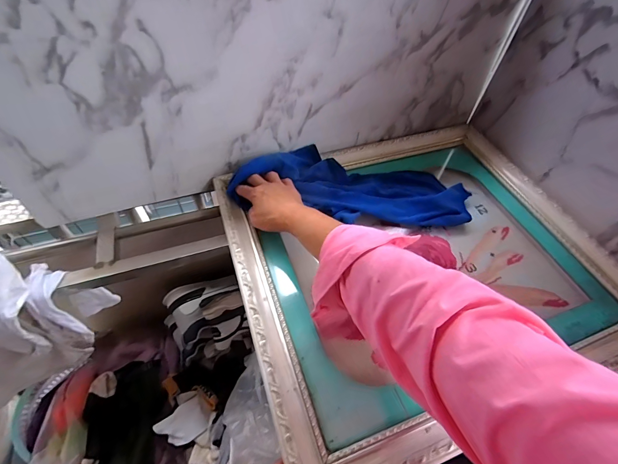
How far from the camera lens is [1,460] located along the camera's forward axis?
68.1 cm

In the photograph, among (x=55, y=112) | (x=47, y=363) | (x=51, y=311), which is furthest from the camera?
(x=47, y=363)

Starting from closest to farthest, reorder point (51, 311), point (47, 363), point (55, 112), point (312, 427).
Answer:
point (312, 427) < point (55, 112) < point (51, 311) < point (47, 363)

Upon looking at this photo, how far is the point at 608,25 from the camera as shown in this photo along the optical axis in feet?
1.397

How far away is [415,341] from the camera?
9.97 inches

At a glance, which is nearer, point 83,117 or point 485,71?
point 83,117

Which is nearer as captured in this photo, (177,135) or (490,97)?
(177,135)

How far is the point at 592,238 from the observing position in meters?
0.483

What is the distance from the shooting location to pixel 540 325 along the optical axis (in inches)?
9.03

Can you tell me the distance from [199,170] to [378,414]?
43.6 cm

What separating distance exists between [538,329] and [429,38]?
1.537 ft

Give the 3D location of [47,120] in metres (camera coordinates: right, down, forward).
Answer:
(-0.323, -0.138, 0.385)

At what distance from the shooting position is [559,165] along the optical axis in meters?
0.505

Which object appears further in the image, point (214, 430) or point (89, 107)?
point (214, 430)

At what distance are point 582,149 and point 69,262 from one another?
34.05 inches

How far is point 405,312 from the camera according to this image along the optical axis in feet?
0.889

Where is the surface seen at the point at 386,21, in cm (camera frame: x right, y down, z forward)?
(11.1, -30.2, 44.6)

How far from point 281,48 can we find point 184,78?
0.134m

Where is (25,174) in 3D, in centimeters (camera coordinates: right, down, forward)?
(-38.0, -7.7, 41.8)

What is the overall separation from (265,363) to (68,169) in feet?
1.256

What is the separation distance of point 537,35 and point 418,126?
0.224 m

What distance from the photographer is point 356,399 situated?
0.353m

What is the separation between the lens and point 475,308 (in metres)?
0.237
